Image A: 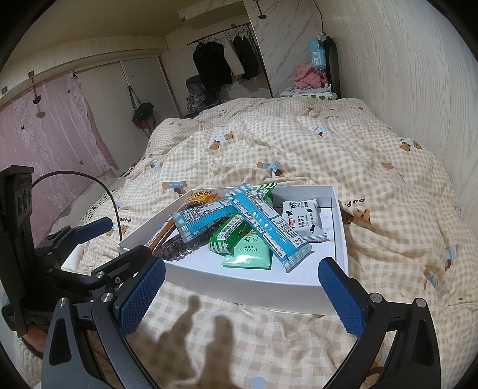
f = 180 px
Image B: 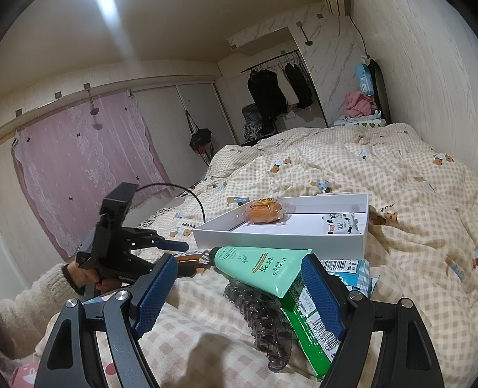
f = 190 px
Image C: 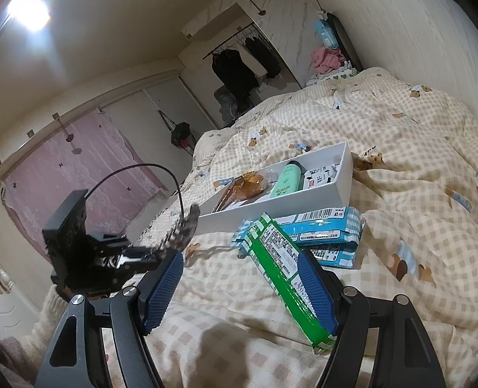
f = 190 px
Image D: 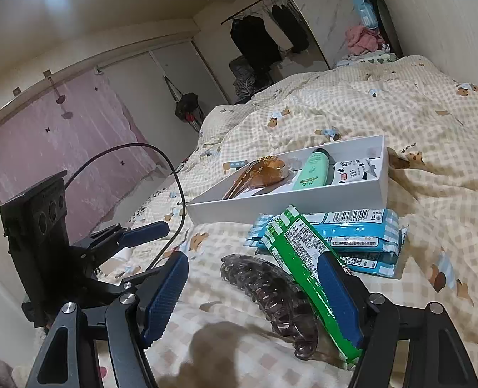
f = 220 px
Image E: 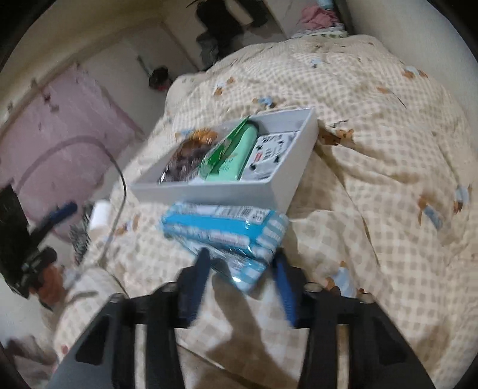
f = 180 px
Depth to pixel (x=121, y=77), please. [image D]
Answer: about 172.5 cm
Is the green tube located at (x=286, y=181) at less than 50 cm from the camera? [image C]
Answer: yes
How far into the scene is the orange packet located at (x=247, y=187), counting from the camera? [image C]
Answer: about 38.0 cm
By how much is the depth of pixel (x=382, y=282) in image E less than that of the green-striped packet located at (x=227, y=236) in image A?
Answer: 8.7 cm
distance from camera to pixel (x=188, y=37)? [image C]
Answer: about 177.6 cm
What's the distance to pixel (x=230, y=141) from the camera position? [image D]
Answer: about 64.4 cm
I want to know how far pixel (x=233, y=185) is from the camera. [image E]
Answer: about 13.8 cm
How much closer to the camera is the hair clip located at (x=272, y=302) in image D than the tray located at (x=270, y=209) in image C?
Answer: 8.3 cm
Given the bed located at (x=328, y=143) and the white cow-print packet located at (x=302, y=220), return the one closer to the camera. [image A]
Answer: the white cow-print packet
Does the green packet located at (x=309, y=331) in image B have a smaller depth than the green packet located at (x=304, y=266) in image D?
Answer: yes
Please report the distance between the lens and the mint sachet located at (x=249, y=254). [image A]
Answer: about 19.5 cm
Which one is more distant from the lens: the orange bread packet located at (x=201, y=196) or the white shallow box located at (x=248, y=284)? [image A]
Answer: the orange bread packet
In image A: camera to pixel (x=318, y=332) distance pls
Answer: about 9.4 cm
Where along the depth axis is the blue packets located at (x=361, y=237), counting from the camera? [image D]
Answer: about 12.7 cm
